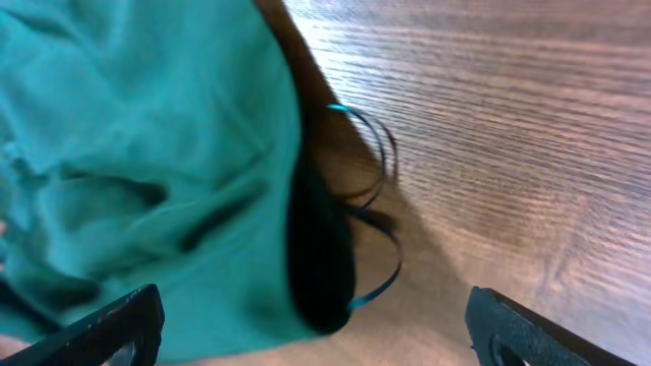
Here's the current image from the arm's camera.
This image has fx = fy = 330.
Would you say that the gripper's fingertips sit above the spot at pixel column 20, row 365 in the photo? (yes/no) yes
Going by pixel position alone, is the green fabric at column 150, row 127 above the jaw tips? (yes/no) yes
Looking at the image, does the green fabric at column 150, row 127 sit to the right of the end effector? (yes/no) no
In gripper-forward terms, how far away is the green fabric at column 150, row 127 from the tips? 4.6 inches
